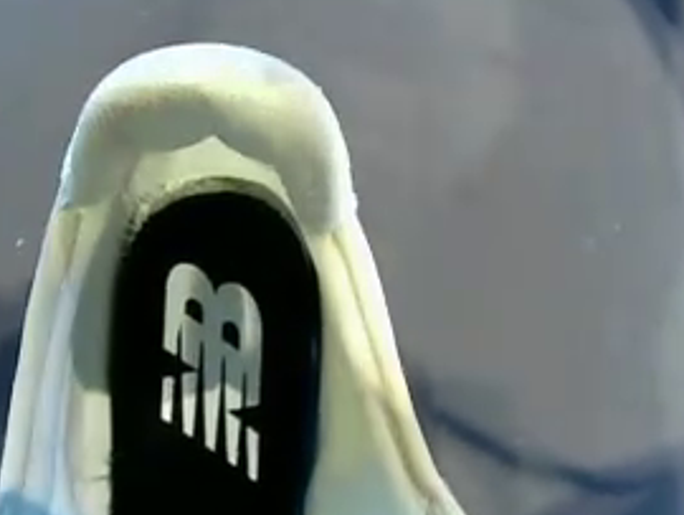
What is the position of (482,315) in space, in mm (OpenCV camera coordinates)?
(58, 22, 215)

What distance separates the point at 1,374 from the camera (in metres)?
0.159

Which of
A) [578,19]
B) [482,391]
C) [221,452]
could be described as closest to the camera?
[221,452]

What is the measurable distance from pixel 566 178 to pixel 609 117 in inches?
2.31

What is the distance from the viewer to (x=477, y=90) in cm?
23.7

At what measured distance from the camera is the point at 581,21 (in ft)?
0.895

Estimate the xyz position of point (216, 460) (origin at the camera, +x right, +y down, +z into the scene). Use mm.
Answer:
(-34, 55, 135)

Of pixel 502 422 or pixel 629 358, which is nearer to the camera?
pixel 502 422

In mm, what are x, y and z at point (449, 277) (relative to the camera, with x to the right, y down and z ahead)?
(43, 7, 214)

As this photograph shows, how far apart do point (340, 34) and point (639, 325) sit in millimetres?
197

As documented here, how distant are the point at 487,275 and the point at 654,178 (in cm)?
13.8

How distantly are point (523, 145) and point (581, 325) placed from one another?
3.39 inches

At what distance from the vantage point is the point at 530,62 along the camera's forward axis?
0.252 metres

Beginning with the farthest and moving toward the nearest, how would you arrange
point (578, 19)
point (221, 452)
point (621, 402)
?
1. point (578, 19)
2. point (621, 402)
3. point (221, 452)

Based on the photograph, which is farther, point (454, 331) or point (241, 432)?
point (454, 331)

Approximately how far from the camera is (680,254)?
10.32 inches

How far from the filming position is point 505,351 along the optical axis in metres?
0.216

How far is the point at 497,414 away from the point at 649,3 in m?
0.312

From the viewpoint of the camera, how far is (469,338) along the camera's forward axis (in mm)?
211

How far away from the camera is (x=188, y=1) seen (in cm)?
20.7

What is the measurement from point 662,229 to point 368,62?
17.9cm

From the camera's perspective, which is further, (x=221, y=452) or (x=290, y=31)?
(x=290, y=31)

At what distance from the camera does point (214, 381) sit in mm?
139
